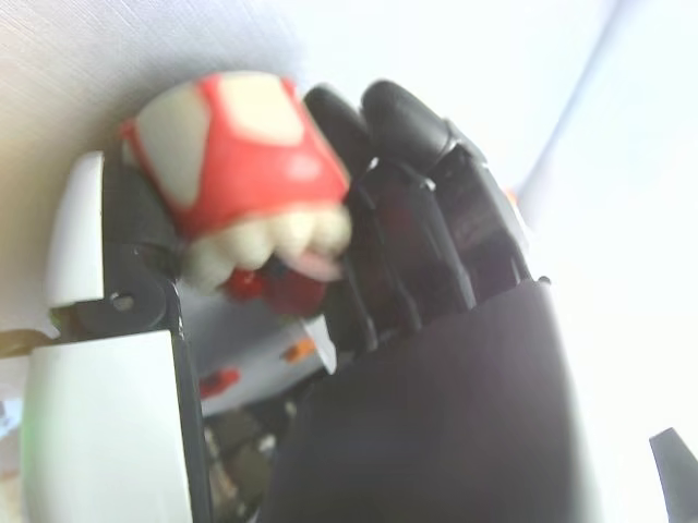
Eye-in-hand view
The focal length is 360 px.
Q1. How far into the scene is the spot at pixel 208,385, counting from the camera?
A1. Estimated at 414 millimeters.

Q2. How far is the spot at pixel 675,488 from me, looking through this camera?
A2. 470 millimeters from the camera.

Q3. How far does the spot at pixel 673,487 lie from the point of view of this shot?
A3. About 471 millimeters.

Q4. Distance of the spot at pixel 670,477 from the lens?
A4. The camera is 475 millimeters from the spot at pixel 670,477.

